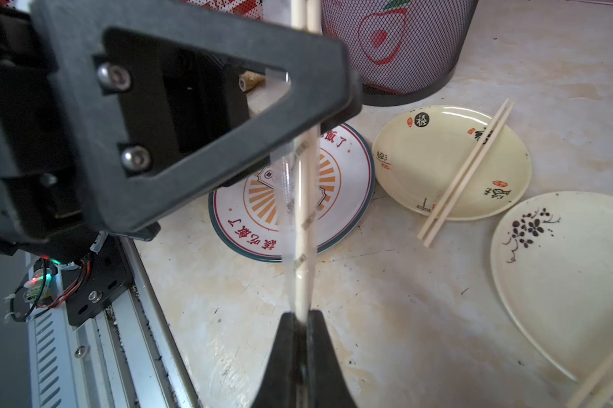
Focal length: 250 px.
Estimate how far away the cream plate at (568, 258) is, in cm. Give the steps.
Actual size ≈ 15.0 cm
Edges: (569, 191), (569, 377)
Size in the image = 377 - 191 = 186 px
Depth = focal length * actual size / size in the image = 250 * 15.0 / 186 = 20.2 cm
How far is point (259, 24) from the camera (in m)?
0.064
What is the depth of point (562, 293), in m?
0.196
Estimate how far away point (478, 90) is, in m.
0.338
